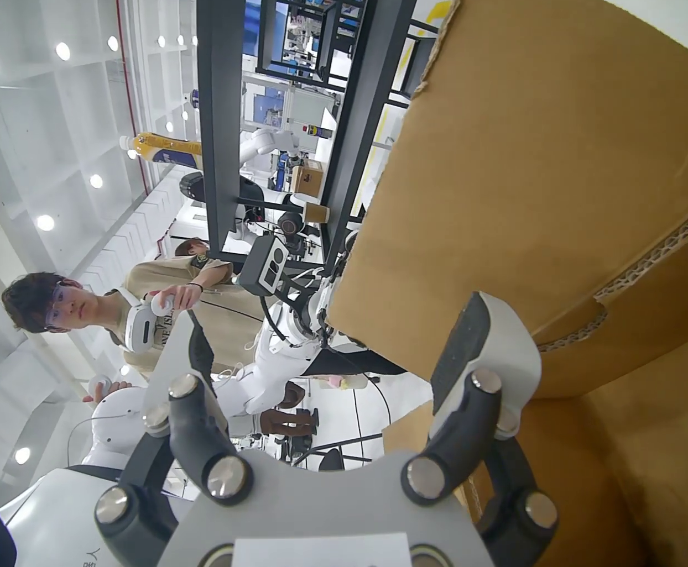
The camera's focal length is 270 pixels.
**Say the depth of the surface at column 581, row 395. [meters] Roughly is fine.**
approximately 0.25m

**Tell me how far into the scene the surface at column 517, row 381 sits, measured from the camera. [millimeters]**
approximately 74mm

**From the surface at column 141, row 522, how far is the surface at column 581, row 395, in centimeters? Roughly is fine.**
approximately 34cm

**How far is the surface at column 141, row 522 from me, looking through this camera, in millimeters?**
approximately 62mm

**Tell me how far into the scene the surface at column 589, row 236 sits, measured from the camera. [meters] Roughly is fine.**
approximately 0.12m

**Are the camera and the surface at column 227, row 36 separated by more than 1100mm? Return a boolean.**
false

